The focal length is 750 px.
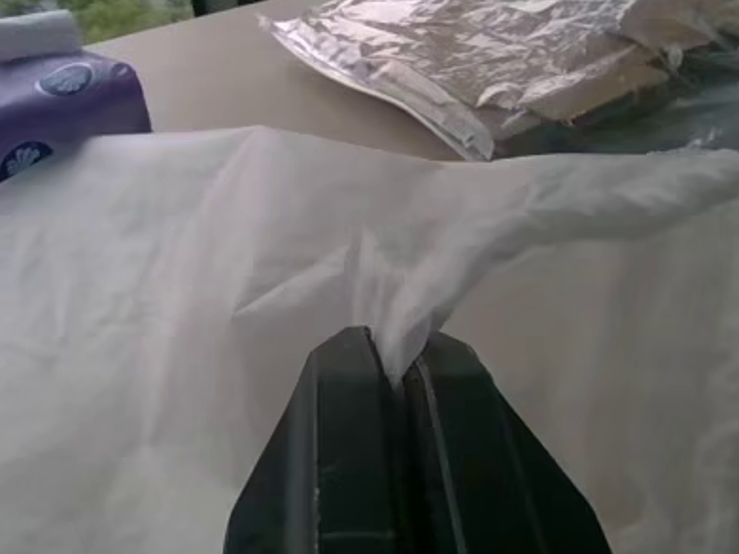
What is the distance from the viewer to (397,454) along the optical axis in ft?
0.23

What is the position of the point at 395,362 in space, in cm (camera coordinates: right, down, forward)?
(0.3, 0.9, 8.1)

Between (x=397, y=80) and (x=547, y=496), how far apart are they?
0.33m

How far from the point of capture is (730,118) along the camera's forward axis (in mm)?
334

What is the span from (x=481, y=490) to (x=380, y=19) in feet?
1.28

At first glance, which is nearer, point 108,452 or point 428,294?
point 428,294

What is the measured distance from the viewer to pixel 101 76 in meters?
0.31

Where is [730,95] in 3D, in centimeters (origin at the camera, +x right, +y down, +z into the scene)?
(15.8, -8.0, 34.4)

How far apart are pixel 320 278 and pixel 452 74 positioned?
0.26 metres

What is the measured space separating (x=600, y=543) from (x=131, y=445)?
8.8 centimetres

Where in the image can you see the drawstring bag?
(87,460)

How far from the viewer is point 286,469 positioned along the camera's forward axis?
2.61 inches

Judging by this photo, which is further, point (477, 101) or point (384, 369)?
point (477, 101)

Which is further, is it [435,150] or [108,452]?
[435,150]

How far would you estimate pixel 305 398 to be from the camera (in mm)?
73

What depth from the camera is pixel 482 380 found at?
0.250 ft

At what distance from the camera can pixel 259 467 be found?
6.9cm

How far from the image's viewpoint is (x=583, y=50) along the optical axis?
347 mm
